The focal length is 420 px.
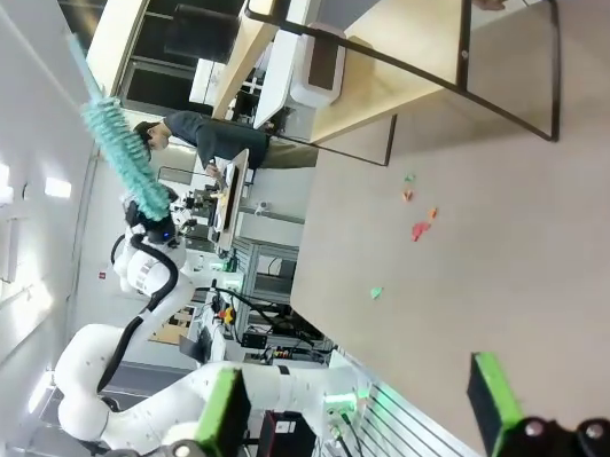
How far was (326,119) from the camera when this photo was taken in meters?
0.66

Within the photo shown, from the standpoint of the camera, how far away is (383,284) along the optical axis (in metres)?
0.70

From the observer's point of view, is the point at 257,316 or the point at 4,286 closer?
the point at 257,316

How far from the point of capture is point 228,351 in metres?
2.51

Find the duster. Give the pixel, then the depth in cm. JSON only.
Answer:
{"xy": [120, 140], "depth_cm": 71.5}

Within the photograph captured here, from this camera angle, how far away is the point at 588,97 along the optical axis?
365 mm

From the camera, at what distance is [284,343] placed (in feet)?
7.75

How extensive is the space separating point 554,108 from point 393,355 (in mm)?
433

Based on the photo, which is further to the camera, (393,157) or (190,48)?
(393,157)

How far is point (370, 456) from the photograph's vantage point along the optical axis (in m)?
0.82

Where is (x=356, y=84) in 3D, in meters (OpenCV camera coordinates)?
(0.073, -0.208, 0.574)

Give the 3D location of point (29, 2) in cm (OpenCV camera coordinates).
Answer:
(-192.7, -163.3, 217.4)

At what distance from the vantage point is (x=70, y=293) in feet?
17.31

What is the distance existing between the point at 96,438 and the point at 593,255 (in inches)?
35.27

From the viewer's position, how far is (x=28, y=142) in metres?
3.04

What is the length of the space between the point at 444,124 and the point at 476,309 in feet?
0.98

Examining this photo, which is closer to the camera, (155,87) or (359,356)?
(359,356)

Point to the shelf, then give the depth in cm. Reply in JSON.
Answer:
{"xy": [423, 47], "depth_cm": 41.3}

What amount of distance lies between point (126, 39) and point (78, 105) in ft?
5.04
